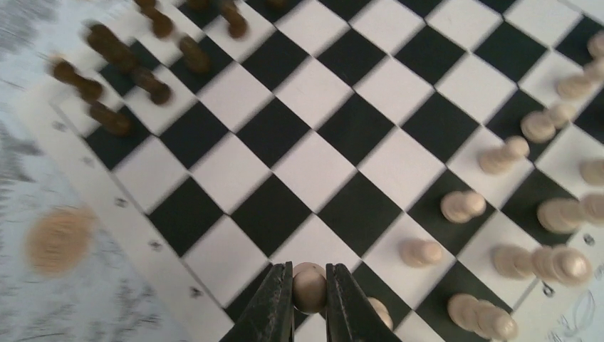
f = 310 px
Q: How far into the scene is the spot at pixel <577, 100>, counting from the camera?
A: Its depth is about 7.5 inches.
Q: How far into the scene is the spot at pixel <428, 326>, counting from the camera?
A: Its depth is about 6.4 inches.
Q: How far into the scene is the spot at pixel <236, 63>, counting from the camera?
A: Its depth is about 8.4 inches.
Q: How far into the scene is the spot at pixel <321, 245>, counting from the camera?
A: Its depth is about 6.9 inches.
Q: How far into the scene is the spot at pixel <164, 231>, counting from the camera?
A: Its depth is about 7.3 inches.
